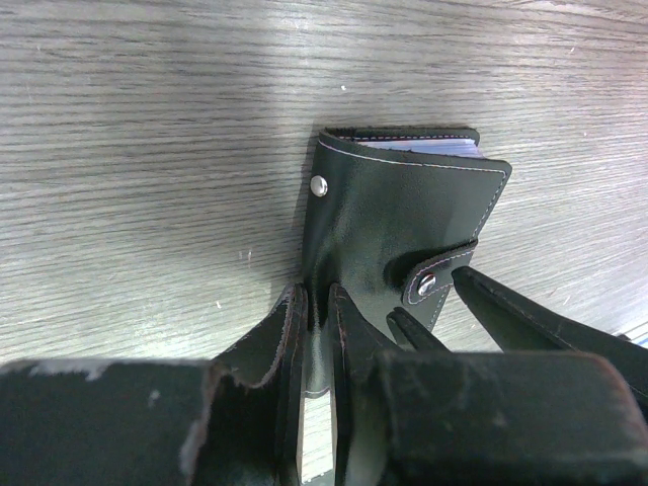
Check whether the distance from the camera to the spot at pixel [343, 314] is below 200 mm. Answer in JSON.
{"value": true}
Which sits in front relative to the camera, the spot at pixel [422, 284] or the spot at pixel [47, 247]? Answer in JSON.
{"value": "spot at pixel [47, 247]"}
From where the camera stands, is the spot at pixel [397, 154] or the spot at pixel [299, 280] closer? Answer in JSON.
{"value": "spot at pixel [397, 154]"}
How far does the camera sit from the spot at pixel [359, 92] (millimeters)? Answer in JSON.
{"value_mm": 124}
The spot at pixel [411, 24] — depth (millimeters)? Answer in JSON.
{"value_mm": 120}
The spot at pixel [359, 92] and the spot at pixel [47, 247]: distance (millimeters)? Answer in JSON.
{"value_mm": 99}
